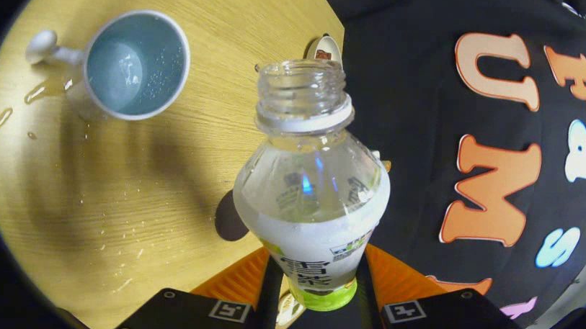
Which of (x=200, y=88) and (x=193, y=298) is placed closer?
(x=193, y=298)

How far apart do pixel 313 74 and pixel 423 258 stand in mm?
713

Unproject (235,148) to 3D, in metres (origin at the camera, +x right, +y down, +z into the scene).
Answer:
(-0.083, -0.025, 0.331)

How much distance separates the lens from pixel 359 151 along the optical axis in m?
0.083

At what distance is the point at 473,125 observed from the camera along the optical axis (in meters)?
0.513

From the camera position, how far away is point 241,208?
0.087m

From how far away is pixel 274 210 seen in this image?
0.254 ft

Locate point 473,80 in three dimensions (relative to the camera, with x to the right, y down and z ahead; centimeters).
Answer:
(53.4, -28.1, 51.0)

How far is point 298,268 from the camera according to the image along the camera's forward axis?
9.5 centimetres

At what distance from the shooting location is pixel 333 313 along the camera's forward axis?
0.682 meters

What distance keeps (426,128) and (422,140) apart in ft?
0.141

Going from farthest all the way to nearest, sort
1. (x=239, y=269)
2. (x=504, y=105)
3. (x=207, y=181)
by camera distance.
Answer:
(x=504, y=105)
(x=207, y=181)
(x=239, y=269)

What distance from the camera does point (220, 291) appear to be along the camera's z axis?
9.2 cm

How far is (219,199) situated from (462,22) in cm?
92.5

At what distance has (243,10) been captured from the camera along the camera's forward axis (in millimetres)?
287

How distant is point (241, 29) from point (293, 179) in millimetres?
332

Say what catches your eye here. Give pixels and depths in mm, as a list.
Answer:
- cup (137, 65): 161 mm
- uncapped bottle (313, 197): 75 mm
- wet table (157, 197): 221 mm

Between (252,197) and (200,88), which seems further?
(200,88)
